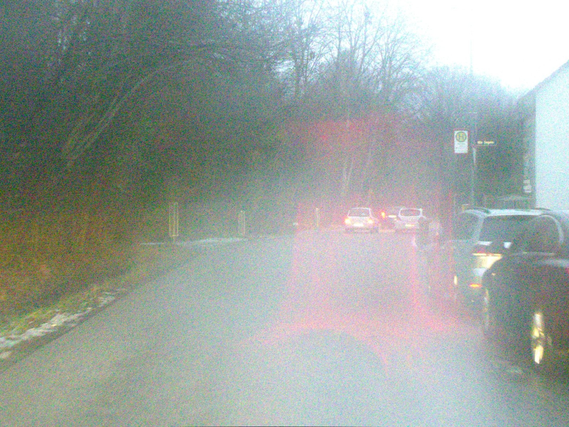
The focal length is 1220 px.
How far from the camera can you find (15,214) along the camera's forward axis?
2130cm

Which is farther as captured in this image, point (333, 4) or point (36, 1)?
point (333, 4)

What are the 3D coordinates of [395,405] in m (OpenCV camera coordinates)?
(0.80, 1.38, 8.83)

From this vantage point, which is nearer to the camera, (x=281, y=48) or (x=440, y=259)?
(x=440, y=259)

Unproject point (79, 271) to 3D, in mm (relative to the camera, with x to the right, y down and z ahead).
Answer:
(-4809, 1347, 28542)

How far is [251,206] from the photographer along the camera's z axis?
5751 centimetres

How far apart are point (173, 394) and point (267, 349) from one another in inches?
112

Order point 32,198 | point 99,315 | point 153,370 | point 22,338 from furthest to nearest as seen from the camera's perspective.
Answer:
point 32,198
point 99,315
point 22,338
point 153,370

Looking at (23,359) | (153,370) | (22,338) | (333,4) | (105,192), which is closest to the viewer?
(153,370)

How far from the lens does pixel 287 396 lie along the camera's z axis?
30.3 feet

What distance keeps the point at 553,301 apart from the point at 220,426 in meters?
3.65

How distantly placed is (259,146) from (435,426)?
49446mm

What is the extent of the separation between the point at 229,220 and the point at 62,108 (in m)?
30.8

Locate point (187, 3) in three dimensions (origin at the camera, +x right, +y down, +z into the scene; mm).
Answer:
(-1939, -4191, 24407)

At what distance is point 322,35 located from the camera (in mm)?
23749

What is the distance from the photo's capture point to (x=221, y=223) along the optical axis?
166ft

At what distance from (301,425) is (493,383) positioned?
2.62m

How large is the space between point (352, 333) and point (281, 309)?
3.04 meters

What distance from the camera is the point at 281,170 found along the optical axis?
6818 cm

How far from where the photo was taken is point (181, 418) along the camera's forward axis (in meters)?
8.23

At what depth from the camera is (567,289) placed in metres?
10.1

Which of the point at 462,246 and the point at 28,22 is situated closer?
the point at 462,246

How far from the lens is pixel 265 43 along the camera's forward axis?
932 inches
